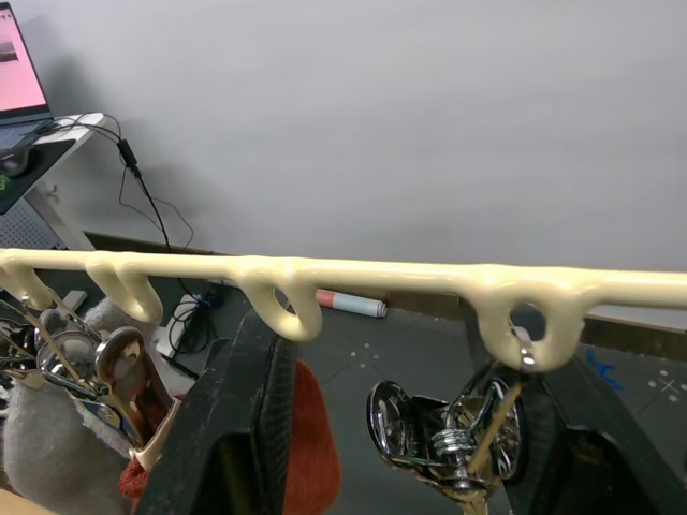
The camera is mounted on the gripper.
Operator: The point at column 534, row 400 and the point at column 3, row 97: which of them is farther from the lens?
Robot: The point at column 3, row 97.
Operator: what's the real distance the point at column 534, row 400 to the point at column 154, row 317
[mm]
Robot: 76 millimeters.
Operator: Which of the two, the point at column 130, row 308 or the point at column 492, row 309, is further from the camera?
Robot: The point at column 130, row 308.
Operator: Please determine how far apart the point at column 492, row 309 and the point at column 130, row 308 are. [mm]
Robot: 71 millimeters.
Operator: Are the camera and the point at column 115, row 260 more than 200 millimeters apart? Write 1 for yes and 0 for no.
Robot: 0
